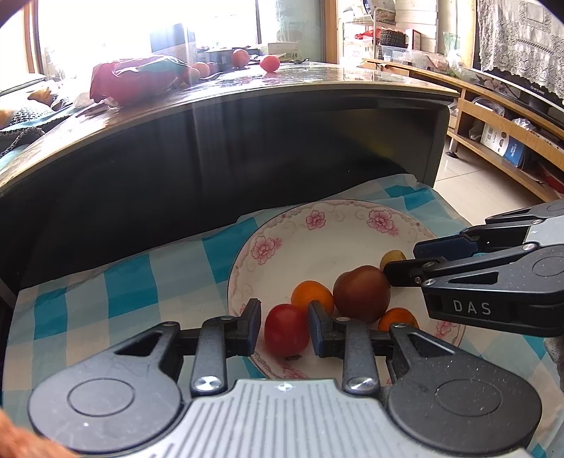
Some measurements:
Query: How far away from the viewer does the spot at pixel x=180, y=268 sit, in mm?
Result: around 223 millimeters
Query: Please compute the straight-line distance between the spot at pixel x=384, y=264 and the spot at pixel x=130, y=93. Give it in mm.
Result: around 278 millimeters
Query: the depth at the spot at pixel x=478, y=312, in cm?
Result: around 8.4 centimeters
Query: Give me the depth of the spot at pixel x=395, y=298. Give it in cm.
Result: around 19.0 centimeters
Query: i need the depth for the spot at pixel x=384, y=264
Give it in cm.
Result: around 19.1 centimeters
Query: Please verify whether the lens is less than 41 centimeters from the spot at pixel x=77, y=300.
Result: yes
